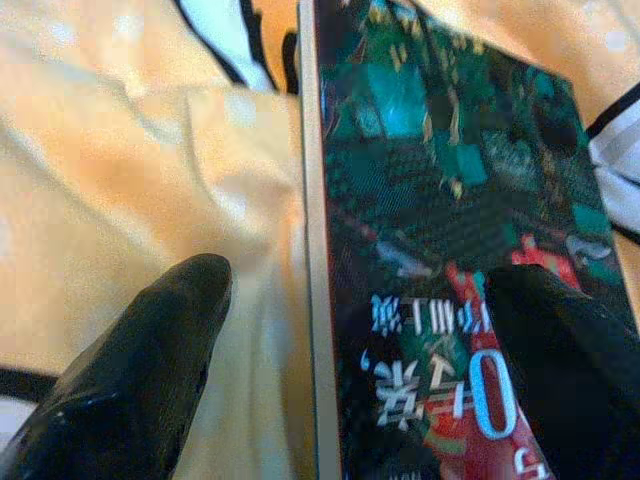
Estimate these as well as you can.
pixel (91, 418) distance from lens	54 mm
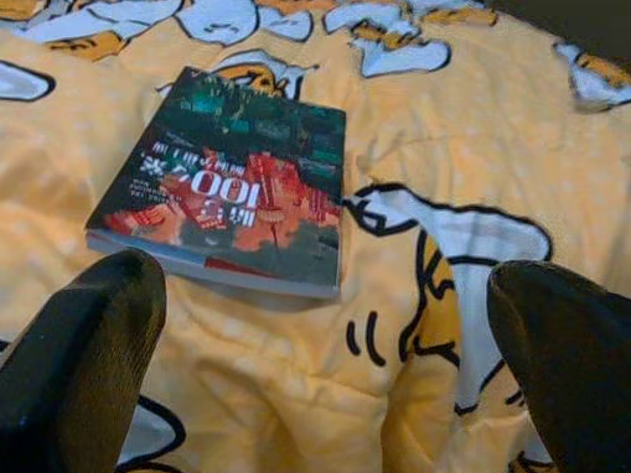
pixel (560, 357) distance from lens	82 mm
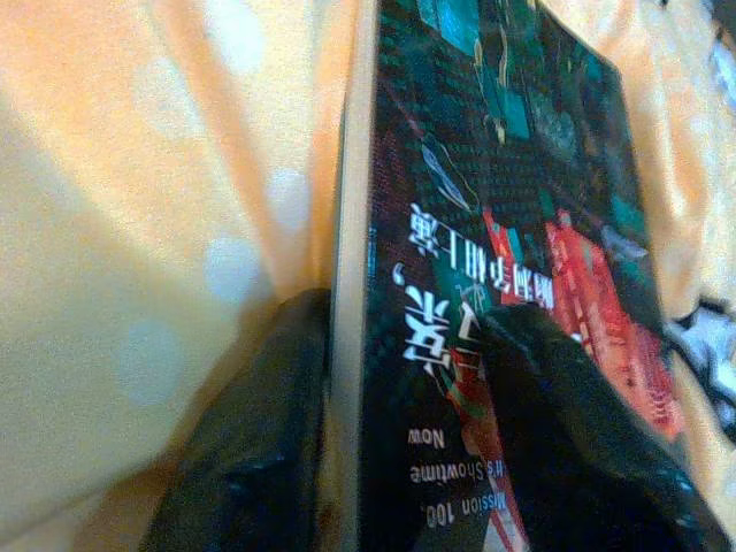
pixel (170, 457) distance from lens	75 mm
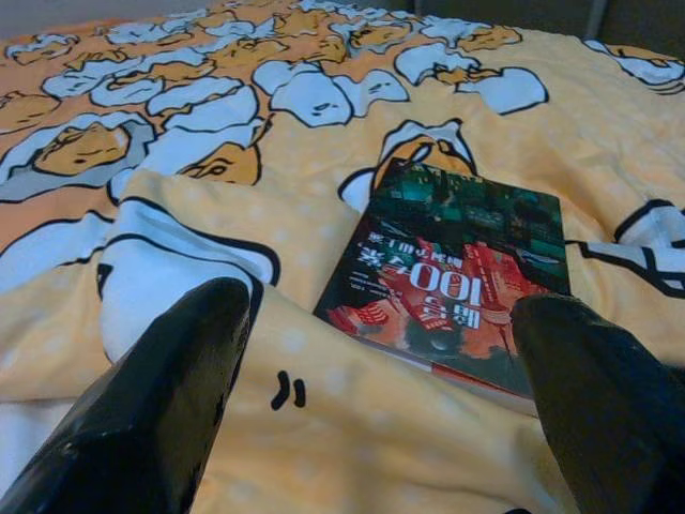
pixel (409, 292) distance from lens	249 mm
